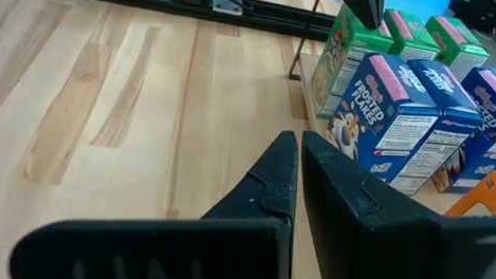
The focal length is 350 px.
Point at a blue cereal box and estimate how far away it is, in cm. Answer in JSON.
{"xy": [386, 114], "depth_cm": 27.0}
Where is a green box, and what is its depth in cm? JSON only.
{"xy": [415, 45], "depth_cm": 34.8}
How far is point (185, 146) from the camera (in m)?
0.383
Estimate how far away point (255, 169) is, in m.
0.077
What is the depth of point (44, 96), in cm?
38.2
